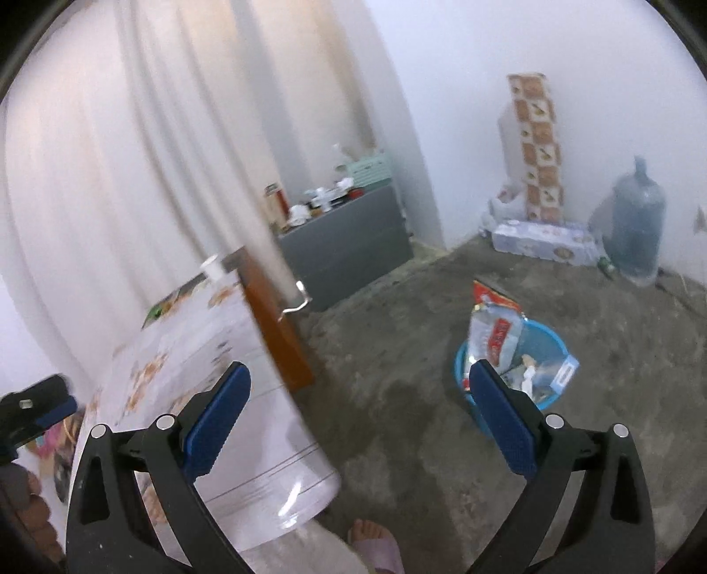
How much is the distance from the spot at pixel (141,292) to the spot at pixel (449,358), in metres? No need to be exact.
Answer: 1.31
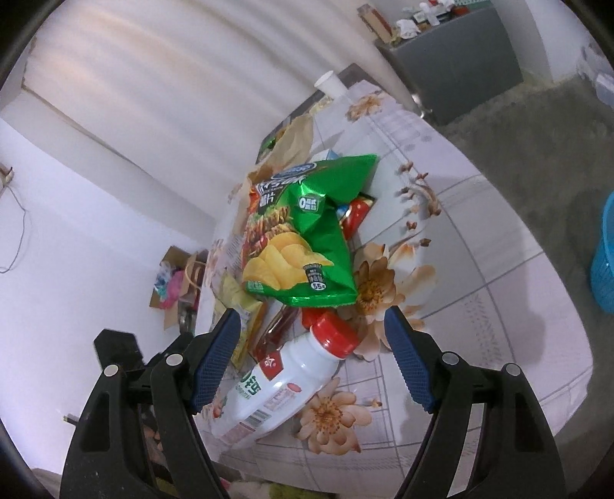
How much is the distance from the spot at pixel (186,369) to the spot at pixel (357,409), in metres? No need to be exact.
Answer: 0.17
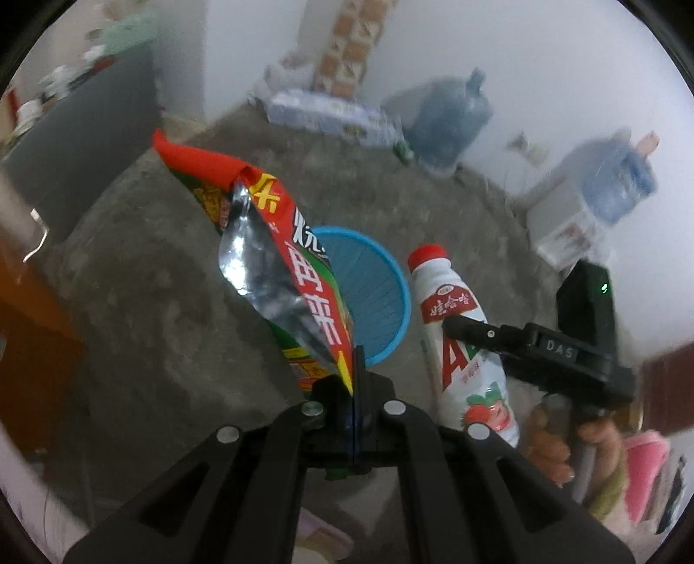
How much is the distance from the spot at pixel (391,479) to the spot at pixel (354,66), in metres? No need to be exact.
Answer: 1.35
